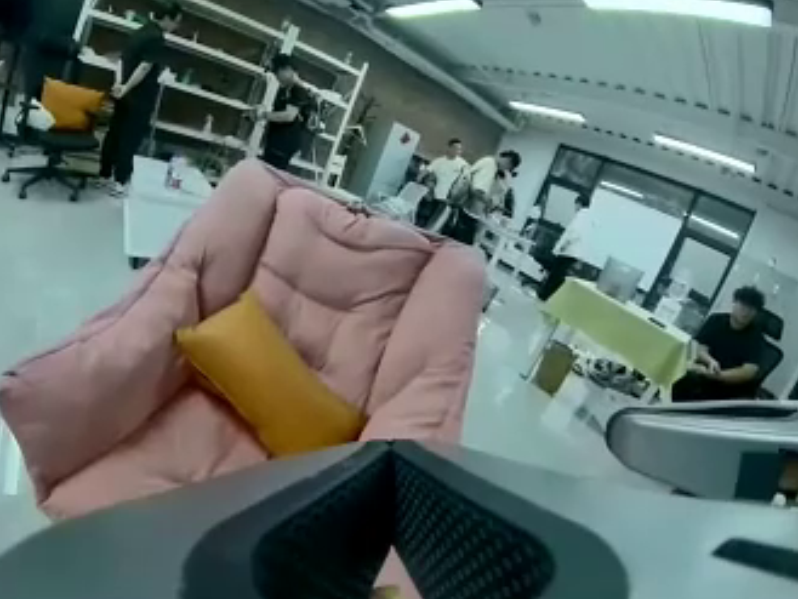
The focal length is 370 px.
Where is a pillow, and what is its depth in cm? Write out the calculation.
Pixel: (263, 374)
Edge pixels: (235, 413), (299, 356)
Size in pixels = sqrt((299 - 235)^2 + (413 - 356)^2) = 86 px
Physical size ≈ 14.9 cm
Distance = focal length * physical size / size in pixels = 370 * 14.9 / 86 = 64.1 cm
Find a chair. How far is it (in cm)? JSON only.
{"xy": [107, 384], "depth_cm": 43.1}
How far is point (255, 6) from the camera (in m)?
3.552
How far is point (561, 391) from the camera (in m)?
2.447
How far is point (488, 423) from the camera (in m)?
1.778
